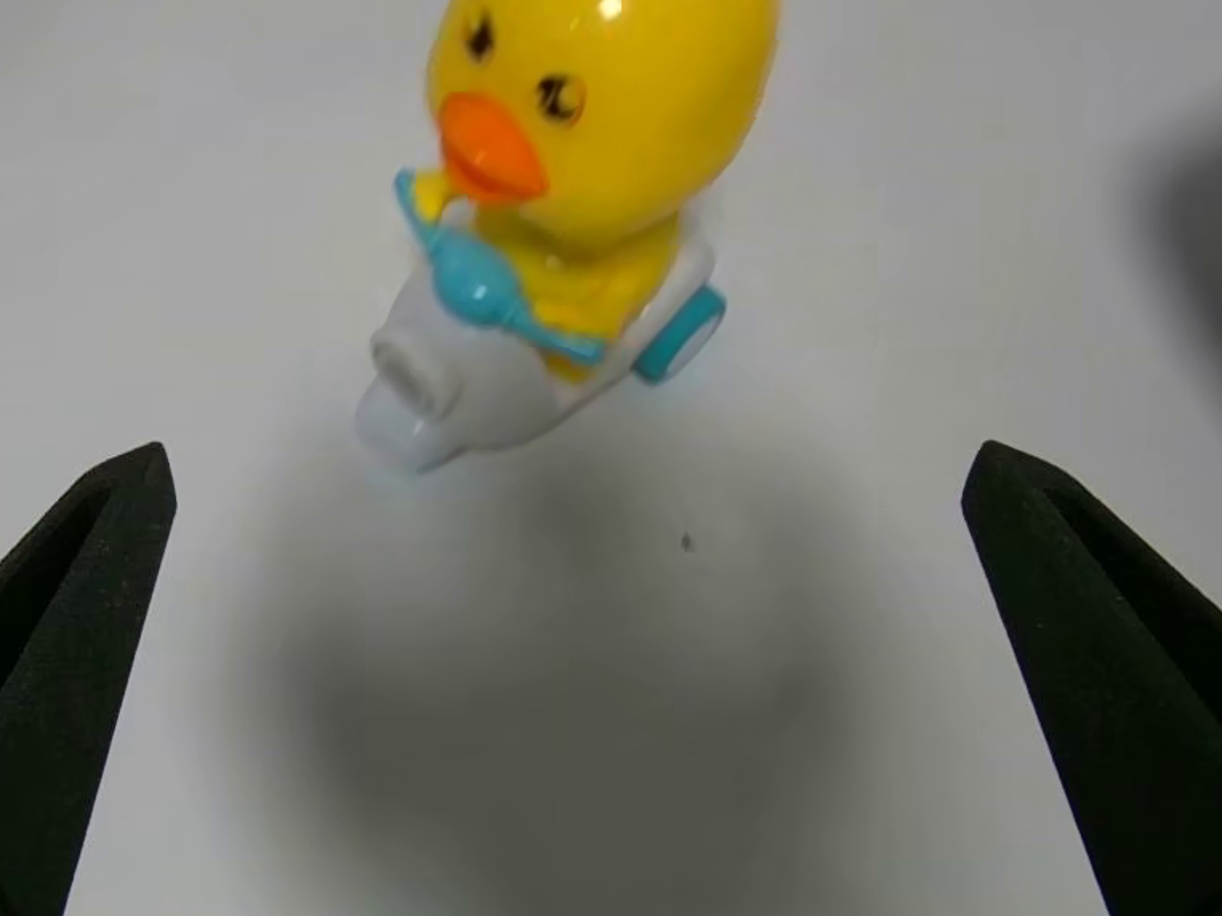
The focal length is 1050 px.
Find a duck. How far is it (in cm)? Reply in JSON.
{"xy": [599, 63], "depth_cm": 14.9}
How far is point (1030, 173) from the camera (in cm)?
31.0
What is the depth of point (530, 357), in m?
0.206
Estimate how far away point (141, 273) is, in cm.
25.8
